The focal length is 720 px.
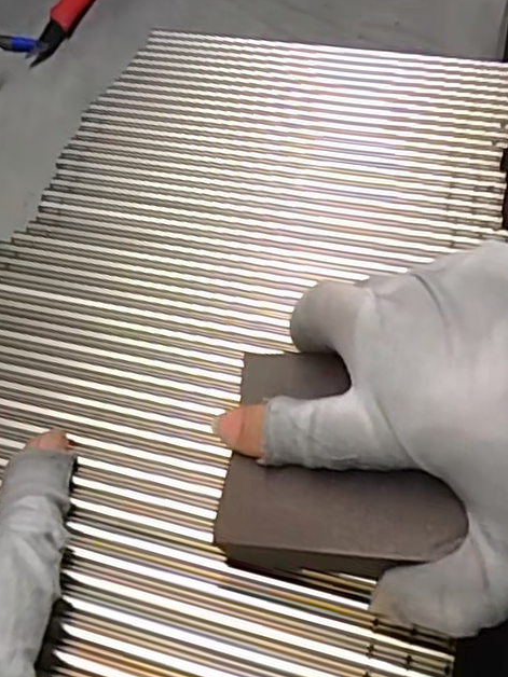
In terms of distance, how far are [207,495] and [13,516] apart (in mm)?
67

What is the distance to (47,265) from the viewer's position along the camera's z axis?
337 mm

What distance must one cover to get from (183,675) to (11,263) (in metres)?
0.200

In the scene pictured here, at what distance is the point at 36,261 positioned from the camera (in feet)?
1.114

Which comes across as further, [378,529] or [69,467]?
[69,467]

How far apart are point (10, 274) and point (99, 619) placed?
0.167 meters

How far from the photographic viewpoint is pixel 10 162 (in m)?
0.393

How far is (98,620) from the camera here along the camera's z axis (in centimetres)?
24.3

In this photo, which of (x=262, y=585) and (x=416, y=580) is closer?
(x=416, y=580)

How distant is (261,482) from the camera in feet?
0.776

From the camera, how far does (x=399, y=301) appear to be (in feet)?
0.717

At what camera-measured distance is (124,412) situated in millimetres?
288

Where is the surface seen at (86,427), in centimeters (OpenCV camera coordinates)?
(-6.6, 3.5, 28.5)

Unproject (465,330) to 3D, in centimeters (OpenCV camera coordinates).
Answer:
(6.0, -0.3, 20.5)

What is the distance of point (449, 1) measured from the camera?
0.452 meters

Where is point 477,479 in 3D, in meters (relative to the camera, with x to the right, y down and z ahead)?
(0.061, 0.038, 0.201)

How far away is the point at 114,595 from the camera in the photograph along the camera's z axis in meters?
0.247

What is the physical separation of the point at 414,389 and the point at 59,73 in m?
0.331

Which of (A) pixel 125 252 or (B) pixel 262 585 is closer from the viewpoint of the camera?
(B) pixel 262 585

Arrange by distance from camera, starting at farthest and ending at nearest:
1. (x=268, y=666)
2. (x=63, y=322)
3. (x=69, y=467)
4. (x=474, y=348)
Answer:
(x=63, y=322) → (x=69, y=467) → (x=268, y=666) → (x=474, y=348)

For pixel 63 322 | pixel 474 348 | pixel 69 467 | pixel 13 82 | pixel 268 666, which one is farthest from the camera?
pixel 13 82

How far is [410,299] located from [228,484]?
84mm

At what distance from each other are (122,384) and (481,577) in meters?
0.155
